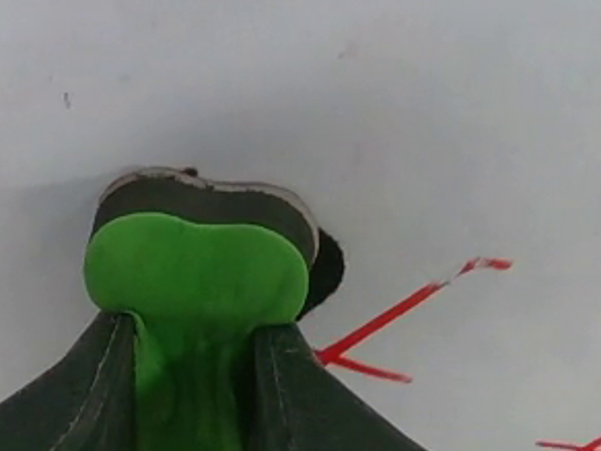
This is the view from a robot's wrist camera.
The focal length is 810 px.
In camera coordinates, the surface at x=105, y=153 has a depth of 12.9 cm.
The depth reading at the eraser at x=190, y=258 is 12.9 cm.
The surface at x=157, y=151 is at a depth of 12.9 cm.
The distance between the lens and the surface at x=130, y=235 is 12.7 cm.
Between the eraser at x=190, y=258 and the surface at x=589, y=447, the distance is 10.1 cm.
